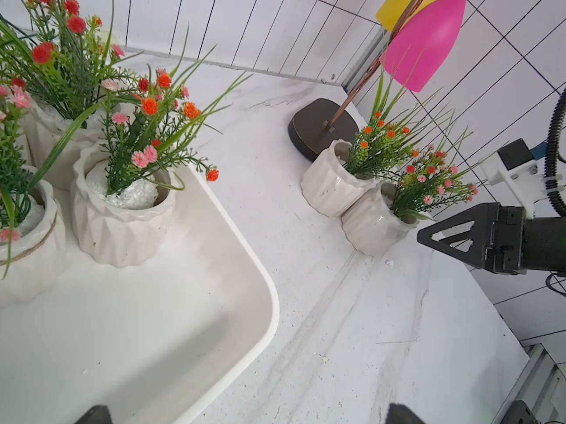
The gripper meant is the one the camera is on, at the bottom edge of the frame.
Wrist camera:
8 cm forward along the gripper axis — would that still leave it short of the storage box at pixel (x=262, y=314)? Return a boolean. true
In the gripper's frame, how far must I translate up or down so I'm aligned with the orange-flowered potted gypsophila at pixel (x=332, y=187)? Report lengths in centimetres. 3.3 cm down
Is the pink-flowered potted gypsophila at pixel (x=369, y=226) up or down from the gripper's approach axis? down
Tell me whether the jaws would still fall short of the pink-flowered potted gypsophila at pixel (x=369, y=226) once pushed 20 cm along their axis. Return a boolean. true
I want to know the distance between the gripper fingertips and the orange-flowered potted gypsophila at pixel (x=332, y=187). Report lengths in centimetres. 40.2 cm
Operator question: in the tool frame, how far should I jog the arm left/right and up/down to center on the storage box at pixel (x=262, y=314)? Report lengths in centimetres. 1.8 cm right, 8.9 cm down
